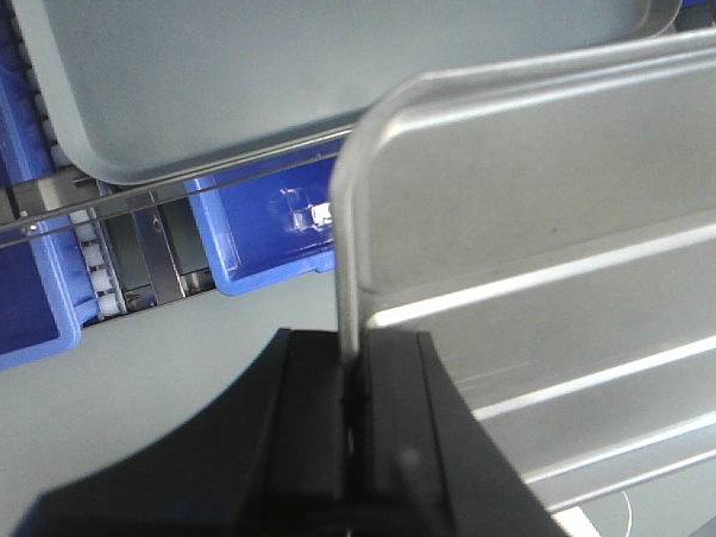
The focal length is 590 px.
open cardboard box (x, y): not visible
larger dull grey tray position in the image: <308, 71>
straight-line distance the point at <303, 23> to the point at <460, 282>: 22 cm
